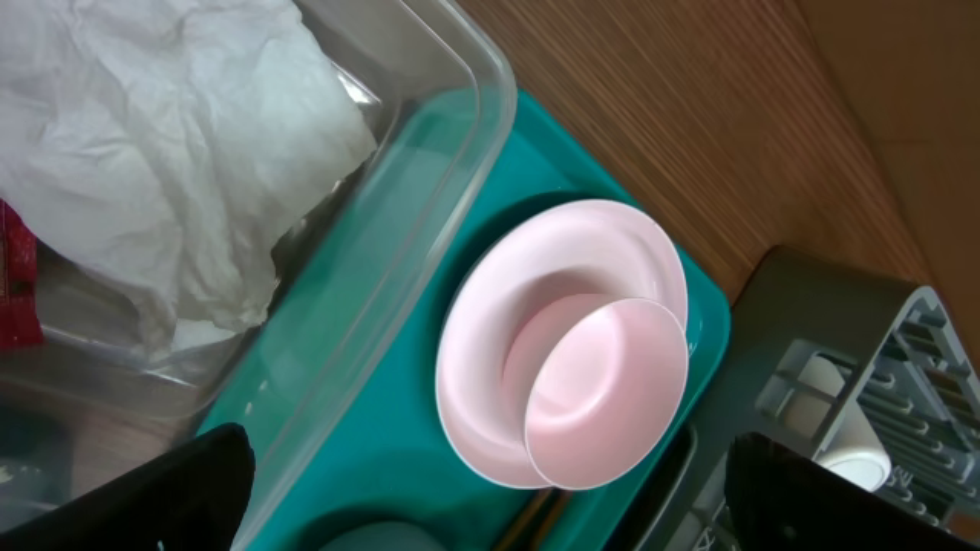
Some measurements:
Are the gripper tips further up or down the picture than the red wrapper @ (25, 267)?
Down.
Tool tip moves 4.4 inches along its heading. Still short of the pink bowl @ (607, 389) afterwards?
Yes.
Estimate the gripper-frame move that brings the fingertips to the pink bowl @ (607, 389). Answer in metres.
0.080 metres to the right, 0.148 metres down, 0.203 metres forward.
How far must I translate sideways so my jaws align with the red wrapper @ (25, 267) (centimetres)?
16.7 centimetres to the left.
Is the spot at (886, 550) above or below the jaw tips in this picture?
Below.
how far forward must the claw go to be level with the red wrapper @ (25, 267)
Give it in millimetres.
89 millimetres.
